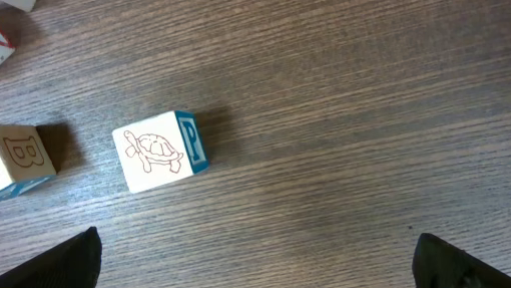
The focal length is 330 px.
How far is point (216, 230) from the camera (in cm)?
17.0
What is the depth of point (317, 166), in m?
0.165
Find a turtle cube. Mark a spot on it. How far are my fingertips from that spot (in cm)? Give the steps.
Where the fingertips would meet: pixel (256, 249), depth ≈ 9.5 cm
Turtle cube: pixel (158, 141), depth ≈ 14.2 cm
Forward = object depth − fingertip depth = 14.2 − 9.5 = 4.7 cm
Right of the fingertips ≈ -4.3 cm
Down from the fingertips ≈ -2.9 cm
Straight-line distance = √(forward² + right² + down²) = √(4.7² + (-4.3)² + (-2.9)²) = 7.0 cm
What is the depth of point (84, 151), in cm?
17.7
